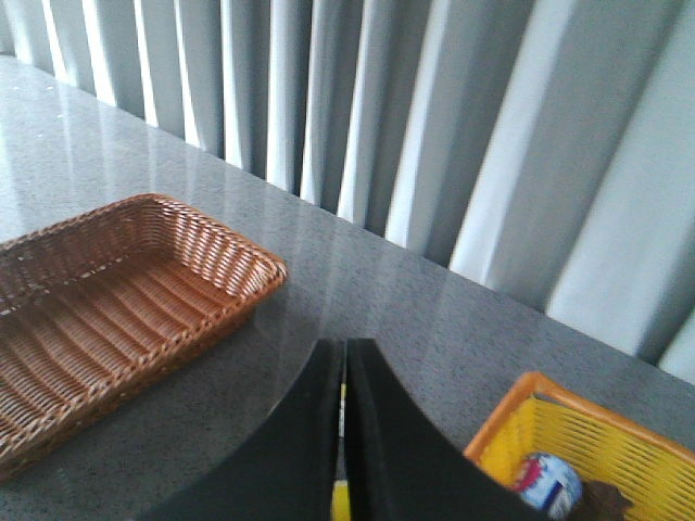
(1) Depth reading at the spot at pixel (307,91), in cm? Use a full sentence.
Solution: From the lens, the spot at pixel (307,91) is about 79.2 cm away.
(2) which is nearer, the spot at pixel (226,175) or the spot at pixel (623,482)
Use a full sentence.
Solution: In this photo, of the spot at pixel (226,175) and the spot at pixel (623,482), the one closer to the camera is the spot at pixel (623,482).
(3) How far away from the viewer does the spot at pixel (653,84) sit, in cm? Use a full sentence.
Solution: The spot at pixel (653,84) lies at roughly 49.8 cm from the camera.
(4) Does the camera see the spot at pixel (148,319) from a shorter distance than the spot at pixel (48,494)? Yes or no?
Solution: no
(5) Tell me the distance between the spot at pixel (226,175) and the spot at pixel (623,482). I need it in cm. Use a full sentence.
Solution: The Euclidean distance from the spot at pixel (226,175) to the spot at pixel (623,482) measures 65.1 cm.
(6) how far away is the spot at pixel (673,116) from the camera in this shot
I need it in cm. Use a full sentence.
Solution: The distance between the camera and the spot at pixel (673,116) comes out to 49.4 cm.
